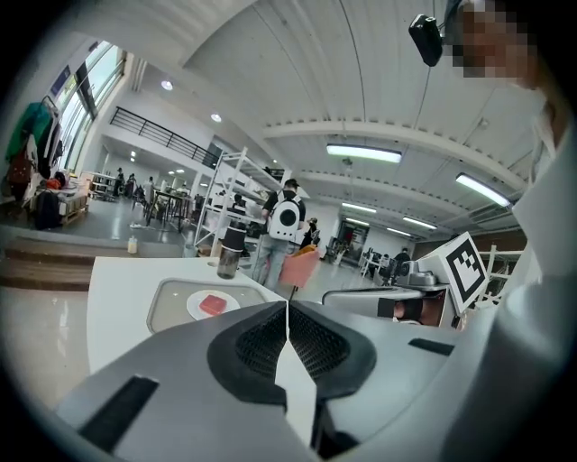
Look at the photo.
Please compare pixel (x=367, y=303) and pixel (x=233, y=208) and say which is nearer to the camera. Pixel (x=367, y=303).
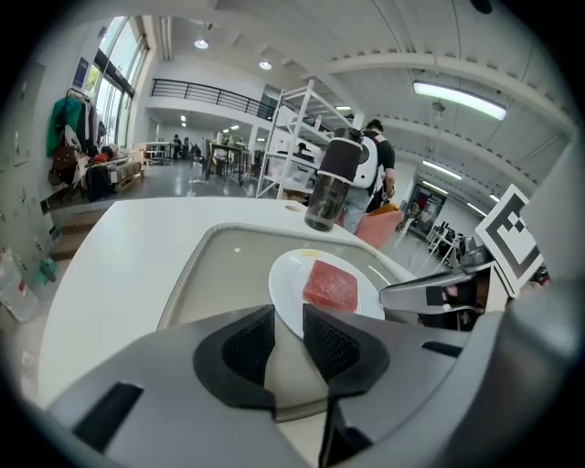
Please compare pixel (x=267, y=186) and pixel (x=309, y=210) and say which is nearer to the camera. Pixel (x=309, y=210).
